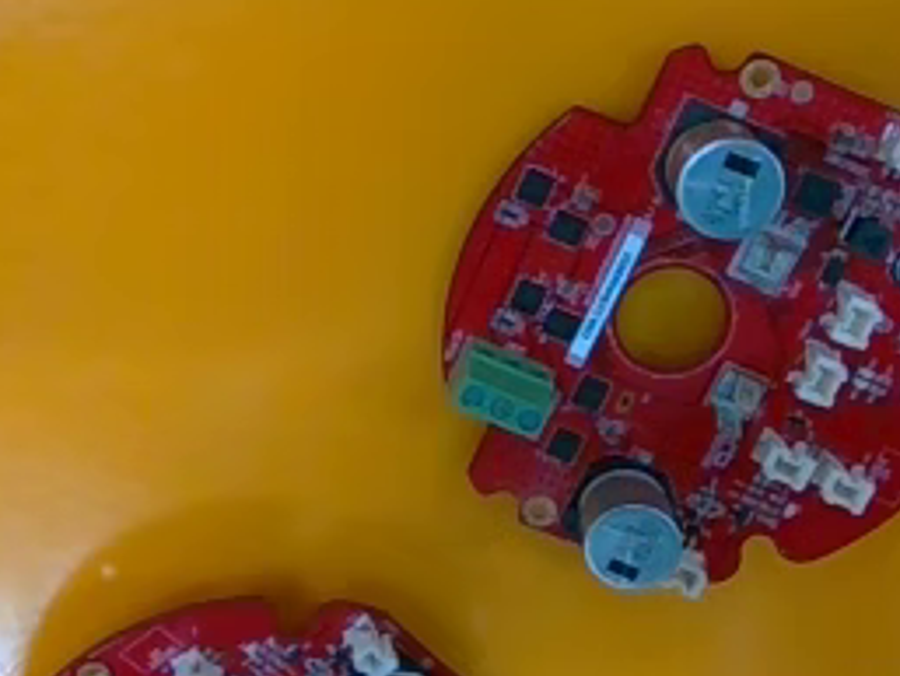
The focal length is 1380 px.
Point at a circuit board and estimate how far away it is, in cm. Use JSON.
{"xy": [852, 348], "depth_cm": 22.8}
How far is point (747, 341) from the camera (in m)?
0.232
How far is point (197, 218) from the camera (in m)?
0.231
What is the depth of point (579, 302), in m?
0.233
